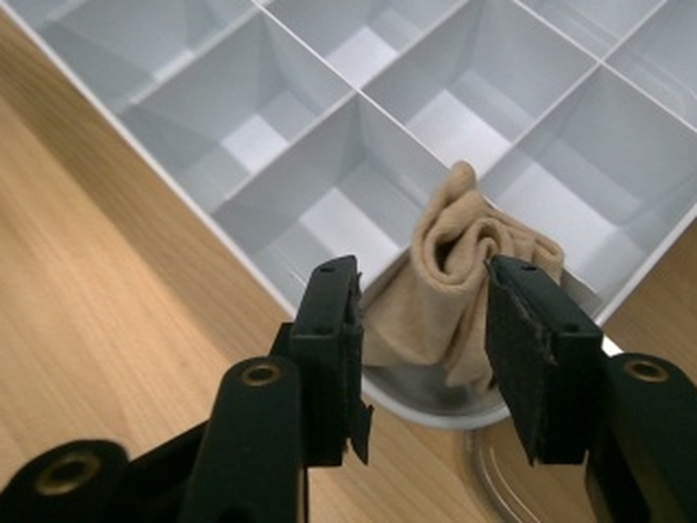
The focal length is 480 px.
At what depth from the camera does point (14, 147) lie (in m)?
0.270

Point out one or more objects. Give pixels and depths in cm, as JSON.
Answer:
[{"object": "bunched-up beige cloth", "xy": [456, 271], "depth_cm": 14.4}]

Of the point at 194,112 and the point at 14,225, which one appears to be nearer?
the point at 194,112

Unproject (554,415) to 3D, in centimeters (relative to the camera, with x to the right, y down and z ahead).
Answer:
(3.1, 2.3, 6.9)

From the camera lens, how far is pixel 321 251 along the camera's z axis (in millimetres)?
232

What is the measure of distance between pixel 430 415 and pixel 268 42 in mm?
183

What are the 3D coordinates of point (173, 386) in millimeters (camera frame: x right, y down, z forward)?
(-80, 57, 223)

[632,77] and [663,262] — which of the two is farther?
[632,77]

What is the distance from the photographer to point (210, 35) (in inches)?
10.76

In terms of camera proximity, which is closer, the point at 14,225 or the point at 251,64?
the point at 251,64

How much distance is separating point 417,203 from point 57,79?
8.62 inches

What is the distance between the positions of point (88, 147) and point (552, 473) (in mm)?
282

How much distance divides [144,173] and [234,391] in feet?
0.730

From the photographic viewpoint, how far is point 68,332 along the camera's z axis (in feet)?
0.773

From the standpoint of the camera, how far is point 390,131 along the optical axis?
0.194 m

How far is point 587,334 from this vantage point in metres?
0.065

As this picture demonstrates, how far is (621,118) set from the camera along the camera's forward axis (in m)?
0.196

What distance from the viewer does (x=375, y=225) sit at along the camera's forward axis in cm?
23.4
